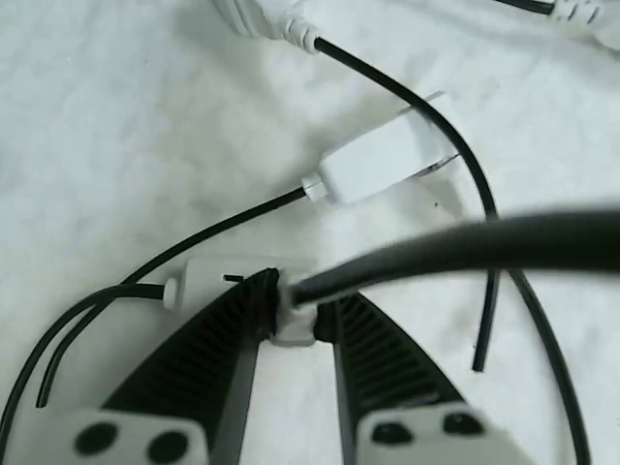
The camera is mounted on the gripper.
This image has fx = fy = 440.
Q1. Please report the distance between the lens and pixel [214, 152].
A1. 18.0 cm.

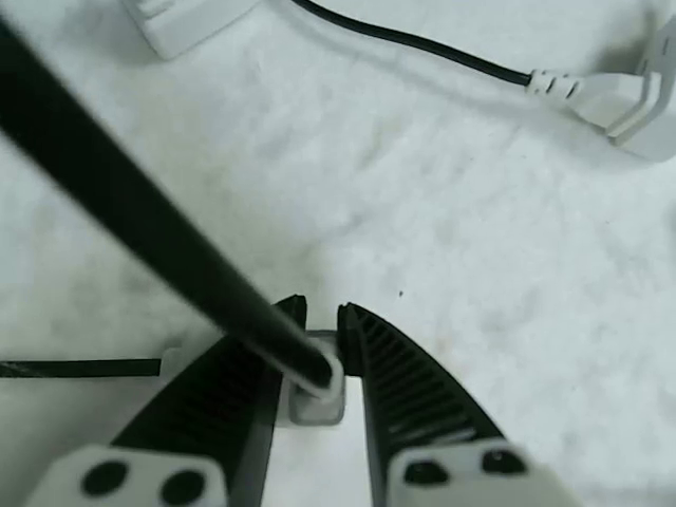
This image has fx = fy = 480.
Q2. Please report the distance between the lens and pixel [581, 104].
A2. 16.5 cm.

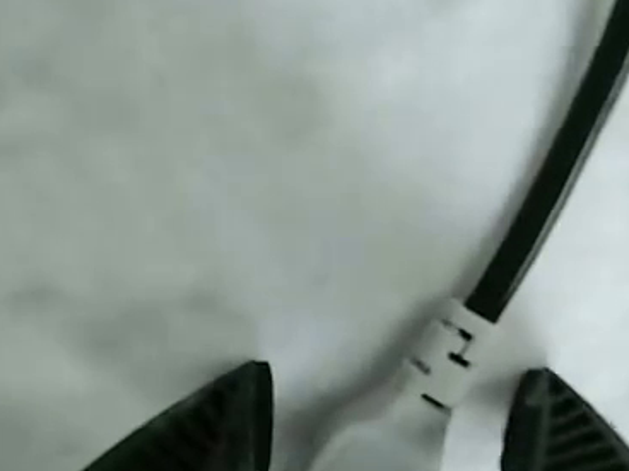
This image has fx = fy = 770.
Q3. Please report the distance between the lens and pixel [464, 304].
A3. 11.8 cm.

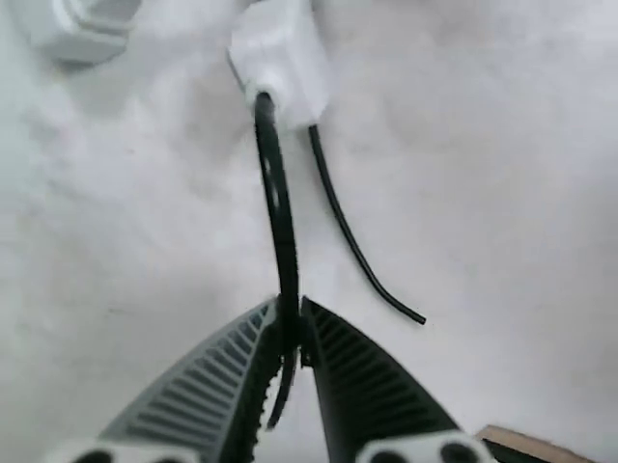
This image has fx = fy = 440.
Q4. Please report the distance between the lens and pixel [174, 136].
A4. 16.7 cm.

